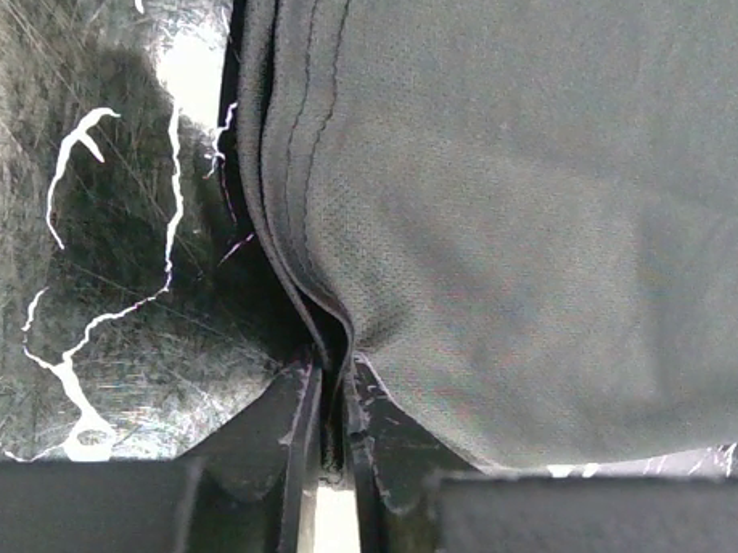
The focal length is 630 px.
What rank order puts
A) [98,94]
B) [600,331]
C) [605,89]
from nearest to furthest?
1. [98,94]
2. [605,89]
3. [600,331]

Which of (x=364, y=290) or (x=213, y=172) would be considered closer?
(x=213, y=172)

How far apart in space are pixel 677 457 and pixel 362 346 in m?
0.166

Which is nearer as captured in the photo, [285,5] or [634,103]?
[285,5]

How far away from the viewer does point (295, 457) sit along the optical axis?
0.316ft

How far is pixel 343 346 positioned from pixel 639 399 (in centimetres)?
11.8

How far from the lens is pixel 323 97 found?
5.00 inches

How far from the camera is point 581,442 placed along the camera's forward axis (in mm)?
208

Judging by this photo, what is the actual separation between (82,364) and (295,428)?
56mm

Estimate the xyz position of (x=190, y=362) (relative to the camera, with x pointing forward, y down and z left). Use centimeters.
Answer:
(13.8, 1.9, 4.0)

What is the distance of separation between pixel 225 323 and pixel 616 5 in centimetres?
11.8

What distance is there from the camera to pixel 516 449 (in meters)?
0.196

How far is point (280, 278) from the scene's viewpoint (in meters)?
0.136

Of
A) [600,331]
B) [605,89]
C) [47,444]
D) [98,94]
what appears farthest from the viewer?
[600,331]

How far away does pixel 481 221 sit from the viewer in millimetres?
158

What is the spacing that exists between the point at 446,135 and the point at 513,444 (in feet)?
0.332

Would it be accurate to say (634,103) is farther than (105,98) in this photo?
Yes

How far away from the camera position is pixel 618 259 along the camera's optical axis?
187 millimetres

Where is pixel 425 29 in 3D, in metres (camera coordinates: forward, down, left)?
(0.132, -0.051, -0.012)

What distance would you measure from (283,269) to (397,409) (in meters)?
0.043

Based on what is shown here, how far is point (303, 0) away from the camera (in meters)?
0.117

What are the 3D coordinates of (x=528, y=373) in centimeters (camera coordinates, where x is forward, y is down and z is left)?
(18.5, 2.9, -4.6)

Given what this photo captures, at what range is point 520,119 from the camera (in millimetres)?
152
